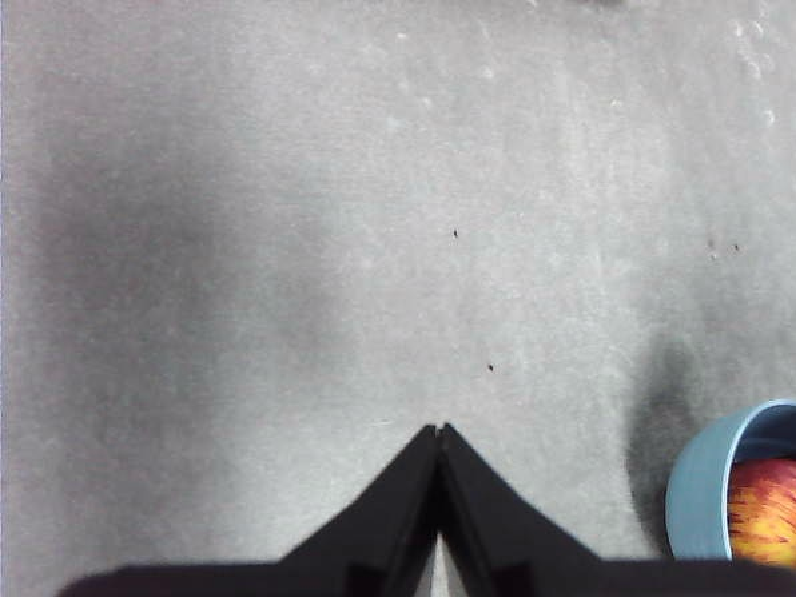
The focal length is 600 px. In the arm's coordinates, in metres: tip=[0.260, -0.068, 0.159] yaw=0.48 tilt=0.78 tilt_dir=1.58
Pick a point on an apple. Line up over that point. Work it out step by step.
Apple: at (788, 522)
Spot straight below the gripper: (292, 497)
Offset right in the picture ≈ 0.209 m
Offset up in the picture ≈ -0.012 m
Picture right, in the arm's axes = (cos(yaw), sin(yaw)) = (cos(0.48), sin(0.48)) = (0.887, 0.462)
Picture up, in the arm's axes = (-sin(yaw), cos(yaw)) = (-0.462, 0.887)
Move = offset right * picture right + offset up * picture up = 0.209 * (0.887, 0.462) + (-0.012) * (-0.462, 0.887) = (0.191, 0.086) m
Target = tip + move = (0.260, -0.068) + (0.191, 0.086) = (0.451, 0.018) m
Length of the move = sqrt(0.191^2 + 0.086^2) = 0.209 m
Lined up to begin with (within 0.02 m)? 0.209 >= 0.02, so no
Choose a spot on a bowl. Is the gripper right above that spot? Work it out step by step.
Bowl: at (697, 488)
Spot straight below the gripper: (292, 497)
Offset right in the picture ≈ 0.178 m
Offset up in the picture ≈ 0.004 m
Picture right, in the arm's axes = (cos(yaw), sin(yaw)) = (cos(0.48), sin(0.48)) = (0.887, 0.462)
Picture up, in the arm's axes = (-sin(yaw), cos(yaw)) = (-0.462, 0.887)
Move = offset right * picture right + offset up * picture up = 0.178 * (0.887, 0.462) + 0.004 * (-0.462, 0.887) = (0.156, 0.086) m
Target = tip + move = (0.260, -0.068) + (0.156, 0.086) = (0.416, 0.018) m
Length of the move = sqrt(0.156^2 + 0.086^2) = 0.178 m
Lined up (within 0.02 m)? 0.178 >= 0.02, so no
